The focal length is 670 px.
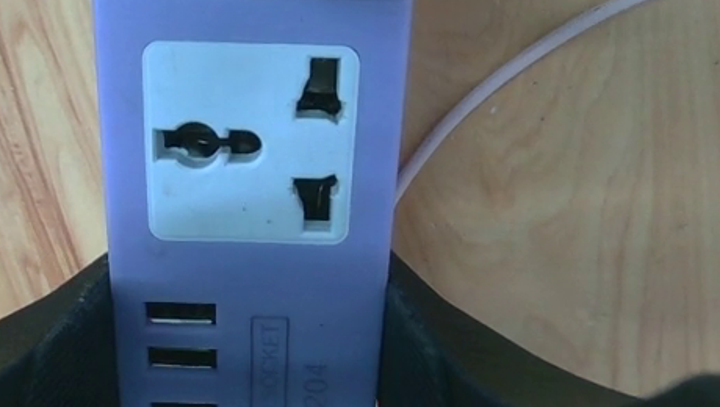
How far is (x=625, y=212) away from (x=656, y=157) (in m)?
0.013

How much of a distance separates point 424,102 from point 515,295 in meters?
0.048

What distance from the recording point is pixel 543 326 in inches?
6.13

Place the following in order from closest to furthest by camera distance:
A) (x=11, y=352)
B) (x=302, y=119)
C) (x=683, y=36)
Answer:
1. (x=11, y=352)
2. (x=302, y=119)
3. (x=683, y=36)

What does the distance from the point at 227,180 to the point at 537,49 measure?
6.6cm

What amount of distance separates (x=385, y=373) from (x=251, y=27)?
65 mm

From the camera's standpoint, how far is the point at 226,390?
12.0 centimetres

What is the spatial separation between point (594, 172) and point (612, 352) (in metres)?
0.043

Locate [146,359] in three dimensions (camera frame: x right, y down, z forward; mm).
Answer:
(-38, 28, 117)

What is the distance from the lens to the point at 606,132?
137mm

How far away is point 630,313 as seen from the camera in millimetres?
152

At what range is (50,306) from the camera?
0.327 feet

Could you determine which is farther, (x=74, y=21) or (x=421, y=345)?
(x=74, y=21)

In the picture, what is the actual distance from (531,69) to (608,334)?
0.062 metres

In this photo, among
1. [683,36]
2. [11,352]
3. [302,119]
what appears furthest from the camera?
[683,36]

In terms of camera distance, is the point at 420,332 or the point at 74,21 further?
the point at 74,21

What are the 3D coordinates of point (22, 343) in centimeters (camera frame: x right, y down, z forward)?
(-4.4, 1.8, 8.4)

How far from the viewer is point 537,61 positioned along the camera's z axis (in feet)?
0.434

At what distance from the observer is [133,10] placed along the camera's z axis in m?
0.095

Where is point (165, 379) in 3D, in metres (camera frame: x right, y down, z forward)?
(-0.035, 0.032, 0.119)

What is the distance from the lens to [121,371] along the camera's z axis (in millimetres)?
119

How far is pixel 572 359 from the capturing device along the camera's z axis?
15.8 cm

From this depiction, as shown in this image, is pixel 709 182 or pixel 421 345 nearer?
pixel 421 345
